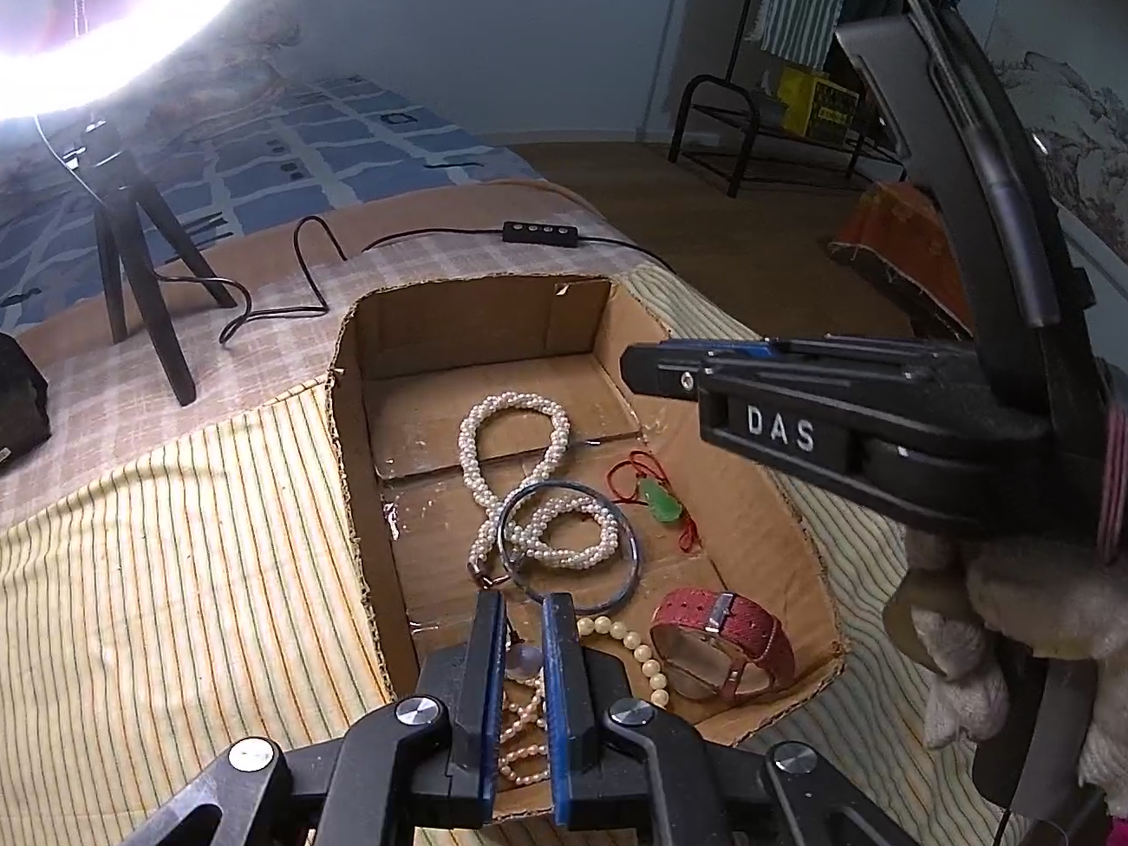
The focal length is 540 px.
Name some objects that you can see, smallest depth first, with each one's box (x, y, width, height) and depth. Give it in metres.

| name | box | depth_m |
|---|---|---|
| red wristwatch | [649, 588, 148, 116] | 0.177 |
| white pearl necklace | [498, 670, 52, 116] | 0.204 |
| white pearl necklace | [577, 615, 92, 93] | 0.224 |
| black tripod | [67, 118, 169, 288] | 0.231 |
| green jade pendant | [636, 477, 47, 47] | 0.277 |
| cardboard box | [330, 277, 515, 468] | 0.319 |
| yellow box | [777, 65, 81, 79] | 1.449 |

